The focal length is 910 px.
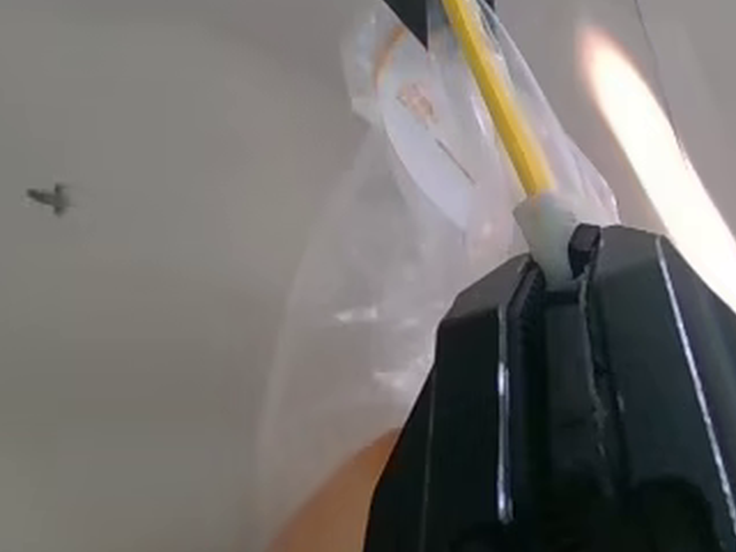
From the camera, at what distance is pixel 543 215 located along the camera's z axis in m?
0.092

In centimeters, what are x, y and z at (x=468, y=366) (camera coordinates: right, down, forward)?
(0.8, 0.7, 7.5)

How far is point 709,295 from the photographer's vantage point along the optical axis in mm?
72

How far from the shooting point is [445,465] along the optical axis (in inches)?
2.74

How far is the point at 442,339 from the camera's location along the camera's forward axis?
0.260ft

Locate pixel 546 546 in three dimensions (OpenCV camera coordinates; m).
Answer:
(0.013, 0.019, 0.066)

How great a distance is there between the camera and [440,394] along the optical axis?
0.075m

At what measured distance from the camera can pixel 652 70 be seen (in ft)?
1.161

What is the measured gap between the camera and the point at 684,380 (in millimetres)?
64

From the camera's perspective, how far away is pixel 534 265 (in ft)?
0.291

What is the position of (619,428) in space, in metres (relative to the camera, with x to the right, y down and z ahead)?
(0.018, 0.011, 0.065)

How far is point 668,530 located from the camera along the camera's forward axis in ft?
0.200
